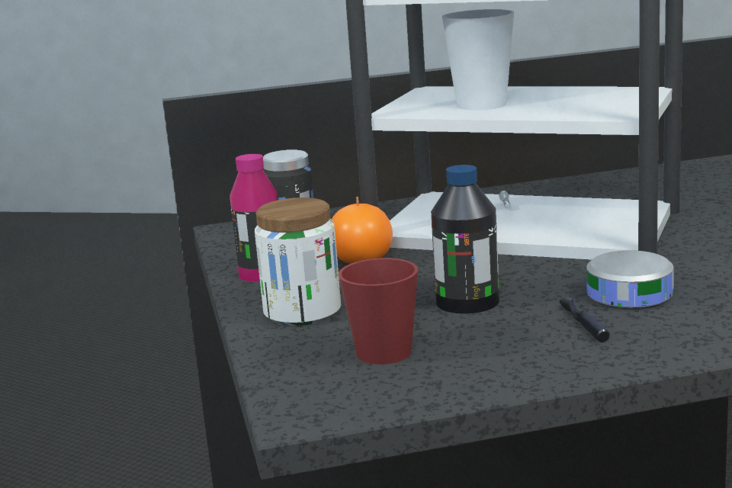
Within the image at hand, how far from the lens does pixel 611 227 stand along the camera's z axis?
1296 mm

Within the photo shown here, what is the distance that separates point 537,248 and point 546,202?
0.166 metres

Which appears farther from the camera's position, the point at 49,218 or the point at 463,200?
the point at 49,218

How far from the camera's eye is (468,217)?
42.71 inches

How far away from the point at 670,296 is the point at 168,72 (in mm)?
3843

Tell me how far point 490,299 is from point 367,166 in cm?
26.0

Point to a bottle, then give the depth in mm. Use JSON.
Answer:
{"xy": [464, 245], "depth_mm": 1093}

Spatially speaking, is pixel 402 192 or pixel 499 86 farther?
pixel 402 192

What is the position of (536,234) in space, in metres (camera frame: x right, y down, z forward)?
(0.197, -0.011, 1.292)

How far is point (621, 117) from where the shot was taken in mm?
1199

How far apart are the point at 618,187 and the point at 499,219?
0.230 meters

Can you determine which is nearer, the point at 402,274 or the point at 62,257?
the point at 402,274

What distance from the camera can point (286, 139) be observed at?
1712mm

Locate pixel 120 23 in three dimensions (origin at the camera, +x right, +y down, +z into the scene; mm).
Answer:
(-1028, -925, 4678)

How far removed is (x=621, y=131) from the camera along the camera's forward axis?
1.181 m

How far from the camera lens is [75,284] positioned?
4097 millimetres

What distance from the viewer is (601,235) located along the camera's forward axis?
1.273m

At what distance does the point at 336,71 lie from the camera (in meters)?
4.499
